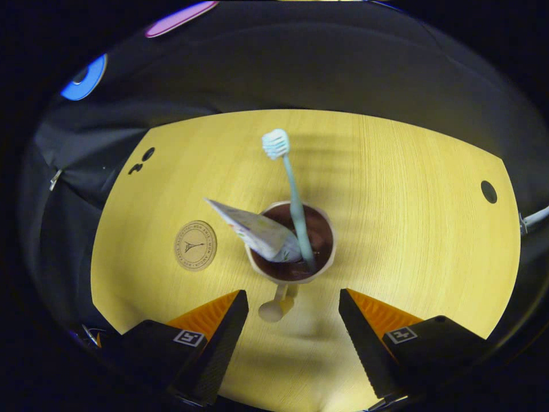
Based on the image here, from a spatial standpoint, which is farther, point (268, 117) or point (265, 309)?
point (268, 117)

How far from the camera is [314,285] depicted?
8.37 inches

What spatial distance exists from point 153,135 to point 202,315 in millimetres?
642

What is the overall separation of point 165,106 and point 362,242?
1.798 feet

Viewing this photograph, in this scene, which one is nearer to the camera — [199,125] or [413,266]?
[413,266]

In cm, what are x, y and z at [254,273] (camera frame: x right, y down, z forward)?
(-2.9, 10.5, 23.8)

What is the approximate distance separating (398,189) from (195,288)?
36.2 cm

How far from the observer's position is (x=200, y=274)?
0.255 metres

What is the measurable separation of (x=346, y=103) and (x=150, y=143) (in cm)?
57.6

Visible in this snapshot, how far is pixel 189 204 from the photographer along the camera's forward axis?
1.036 feet

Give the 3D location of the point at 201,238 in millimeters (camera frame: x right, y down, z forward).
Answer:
(-121, 59, 281)

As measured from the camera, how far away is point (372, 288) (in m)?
0.190

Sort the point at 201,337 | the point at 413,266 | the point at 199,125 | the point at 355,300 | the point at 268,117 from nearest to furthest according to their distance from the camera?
the point at 201,337 < the point at 355,300 < the point at 413,266 < the point at 268,117 < the point at 199,125

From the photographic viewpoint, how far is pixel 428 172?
8.97 inches

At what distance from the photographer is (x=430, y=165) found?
0.758 ft

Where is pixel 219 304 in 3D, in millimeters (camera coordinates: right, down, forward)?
(-42, 80, 113)

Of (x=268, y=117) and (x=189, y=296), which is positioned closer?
(x=189, y=296)

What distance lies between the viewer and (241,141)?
1.142 ft

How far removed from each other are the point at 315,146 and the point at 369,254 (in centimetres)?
21.7

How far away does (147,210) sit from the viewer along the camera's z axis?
34.5 centimetres

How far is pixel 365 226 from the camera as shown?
0.743ft

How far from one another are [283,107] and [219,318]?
400 millimetres

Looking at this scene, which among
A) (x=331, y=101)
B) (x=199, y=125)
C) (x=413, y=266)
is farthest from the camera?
(x=199, y=125)
